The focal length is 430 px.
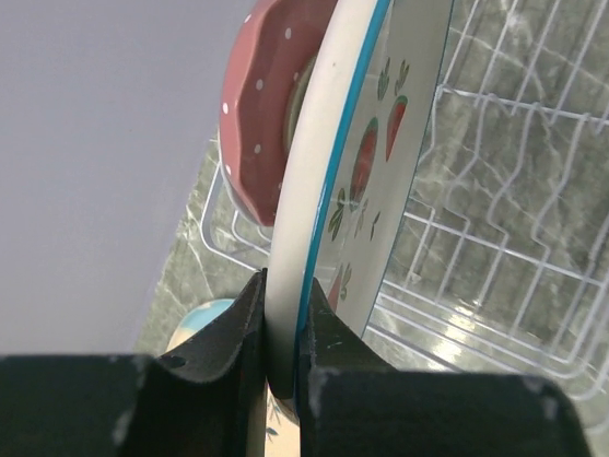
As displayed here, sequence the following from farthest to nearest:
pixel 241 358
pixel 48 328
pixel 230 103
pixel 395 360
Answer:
pixel 48 328 > pixel 395 360 > pixel 230 103 > pixel 241 358

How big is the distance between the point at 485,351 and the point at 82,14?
1.433 feet

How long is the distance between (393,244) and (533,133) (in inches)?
6.91

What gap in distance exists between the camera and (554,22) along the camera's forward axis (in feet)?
1.12

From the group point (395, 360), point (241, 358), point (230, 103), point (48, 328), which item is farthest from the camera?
point (48, 328)

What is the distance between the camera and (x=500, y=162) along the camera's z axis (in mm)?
358

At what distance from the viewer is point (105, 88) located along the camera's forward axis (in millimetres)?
394

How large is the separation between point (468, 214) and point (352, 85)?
0.983ft

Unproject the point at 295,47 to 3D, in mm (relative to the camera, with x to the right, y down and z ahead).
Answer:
(-6, -117, 278)

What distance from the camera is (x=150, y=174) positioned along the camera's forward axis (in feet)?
1.55

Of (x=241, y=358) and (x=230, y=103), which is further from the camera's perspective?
(x=230, y=103)

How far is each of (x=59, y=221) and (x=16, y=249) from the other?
0.04 m

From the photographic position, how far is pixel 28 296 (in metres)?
0.42

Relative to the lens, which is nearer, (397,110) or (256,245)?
(397,110)

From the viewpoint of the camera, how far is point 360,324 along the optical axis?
25.1 centimetres

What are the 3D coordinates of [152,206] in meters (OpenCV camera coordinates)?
(-0.175, -0.026, 0.493)

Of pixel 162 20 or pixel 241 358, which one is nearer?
pixel 241 358

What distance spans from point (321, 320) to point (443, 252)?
11.83 inches

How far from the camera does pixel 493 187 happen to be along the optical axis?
359 mm

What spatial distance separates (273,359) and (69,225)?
386 mm

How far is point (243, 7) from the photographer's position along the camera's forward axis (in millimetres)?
474

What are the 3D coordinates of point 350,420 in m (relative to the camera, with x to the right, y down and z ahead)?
(0.004, 0.015, 0.033)

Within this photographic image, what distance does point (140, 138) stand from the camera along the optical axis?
44.5 centimetres
